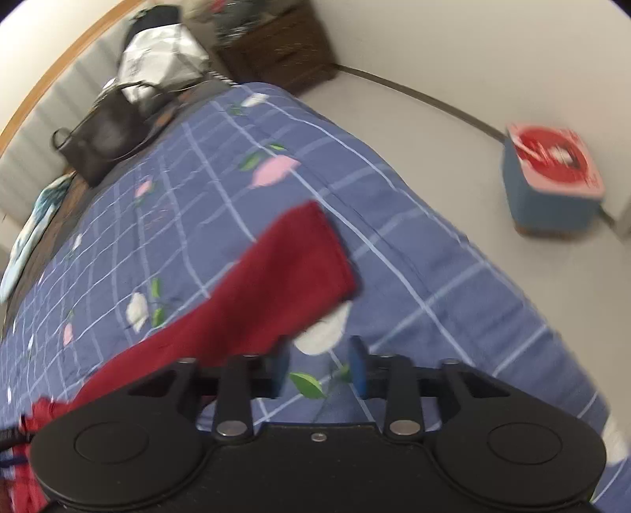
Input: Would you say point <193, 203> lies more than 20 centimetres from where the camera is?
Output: Yes
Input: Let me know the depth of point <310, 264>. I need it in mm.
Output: 211 millimetres
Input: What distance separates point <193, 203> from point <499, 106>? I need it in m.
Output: 1.009 metres
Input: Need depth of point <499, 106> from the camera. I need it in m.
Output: 0.753 metres
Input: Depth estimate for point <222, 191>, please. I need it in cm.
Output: 30.3 centimetres
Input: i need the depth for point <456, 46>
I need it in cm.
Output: 70.6 centimetres
